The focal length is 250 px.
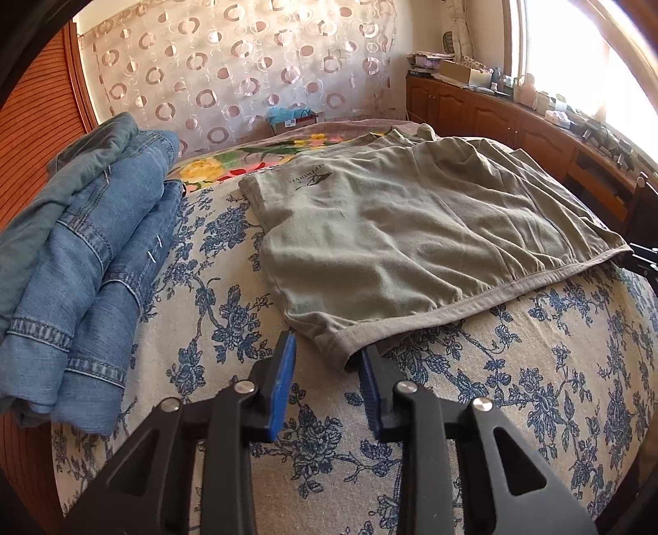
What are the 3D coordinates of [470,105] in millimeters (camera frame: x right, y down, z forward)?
(910, -1060, 1149)

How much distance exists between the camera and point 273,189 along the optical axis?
23.5cm

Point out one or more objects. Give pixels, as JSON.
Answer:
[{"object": "blue-and-white floral cover", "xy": [535, 391]}, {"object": "ring-patterned curtain", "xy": [247, 62]}]

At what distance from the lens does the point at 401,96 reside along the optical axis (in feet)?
5.494

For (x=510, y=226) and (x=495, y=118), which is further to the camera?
(x=495, y=118)

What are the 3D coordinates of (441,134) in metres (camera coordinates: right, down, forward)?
(0.860, -1.041, 1.549)

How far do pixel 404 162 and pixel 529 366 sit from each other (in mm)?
222

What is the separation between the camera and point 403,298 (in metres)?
0.136

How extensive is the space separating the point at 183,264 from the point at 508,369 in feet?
0.828

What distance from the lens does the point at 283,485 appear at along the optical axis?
8.8cm

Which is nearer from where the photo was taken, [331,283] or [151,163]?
[331,283]

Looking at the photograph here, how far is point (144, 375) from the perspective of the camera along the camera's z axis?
128mm

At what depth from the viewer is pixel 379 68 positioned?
145.3cm

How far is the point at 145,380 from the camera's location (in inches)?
4.96

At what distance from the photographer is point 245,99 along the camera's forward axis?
143.5 cm

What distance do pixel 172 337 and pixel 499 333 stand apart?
216mm

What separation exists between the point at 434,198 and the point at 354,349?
0.165 meters

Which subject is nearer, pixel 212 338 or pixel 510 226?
pixel 212 338
